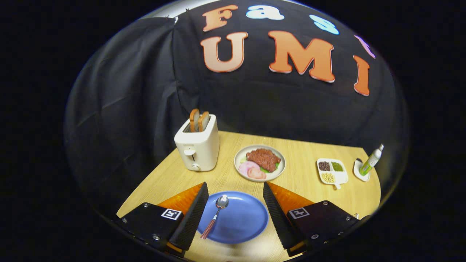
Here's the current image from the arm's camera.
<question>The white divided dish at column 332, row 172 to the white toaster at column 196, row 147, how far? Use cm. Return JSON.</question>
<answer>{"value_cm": 52.8}</answer>
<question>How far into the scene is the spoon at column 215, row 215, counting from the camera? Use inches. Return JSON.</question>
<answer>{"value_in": 10.0}</answer>
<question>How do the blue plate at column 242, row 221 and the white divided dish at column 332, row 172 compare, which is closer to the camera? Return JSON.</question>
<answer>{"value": "blue plate"}</answer>
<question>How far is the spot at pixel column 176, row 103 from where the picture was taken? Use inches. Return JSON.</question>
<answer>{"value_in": 28.8}</answer>
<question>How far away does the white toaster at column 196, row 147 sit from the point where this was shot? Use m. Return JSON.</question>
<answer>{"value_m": 0.349}</answer>
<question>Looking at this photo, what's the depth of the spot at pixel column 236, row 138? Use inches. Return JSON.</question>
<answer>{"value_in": 26.0}</answer>
